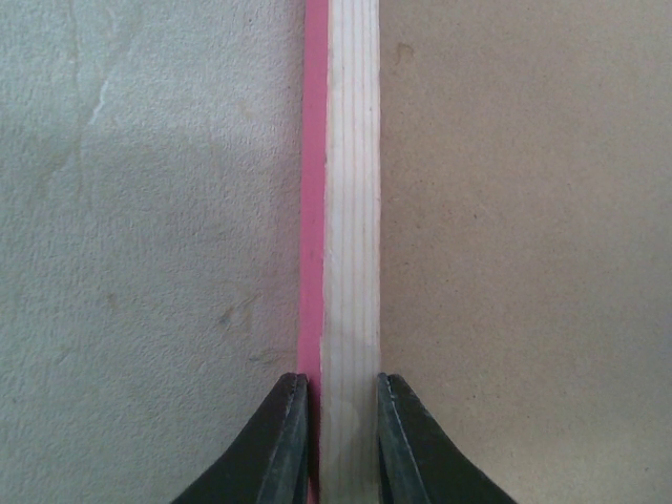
Please report the distance between the lens and the surface at (285, 448). Tell me briefly.
0.063 metres or so.
How far is the surface at (121, 219) to the surface at (158, 267)? Tell me briefly.
About 0.013 metres apart.
In this picture, how far from the camera is the surface at (158, 267)? Tell me briefly.
Close to 0.095 metres.
depth of the surface at (266, 371)
Tell me briefly.
It's 0.101 metres away.
Estimate the distance from the camera to the surface at (121, 219). Tell me briefly.
0.093 metres.
Measure how far the surface at (260, 59) and the surface at (494, 448) are from each other. Tell me briefly.
0.123 metres
